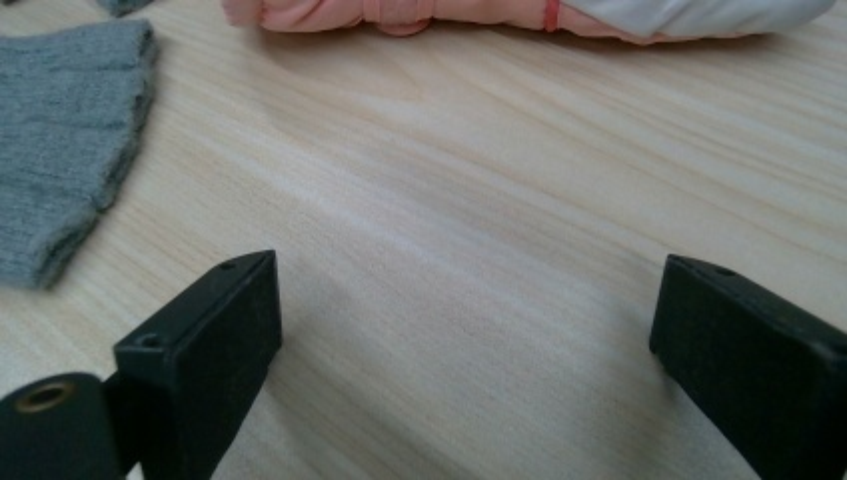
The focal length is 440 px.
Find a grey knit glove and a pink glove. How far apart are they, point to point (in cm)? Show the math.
Grey knit glove: at (78, 71), depth ≈ 13.1 cm
Pink glove: at (636, 21), depth ≈ 12.9 cm
Offset in the image plane ≈ 16.9 cm
Depth offset = 13.1 - 12.9 = 0.2 cm
Total distance = √(offset in the image plane² + depth offset²) = √(16.9² + 0.2²) = 16.9 cm
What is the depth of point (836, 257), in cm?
10.9
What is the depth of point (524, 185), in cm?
12.0
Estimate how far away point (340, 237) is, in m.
0.113
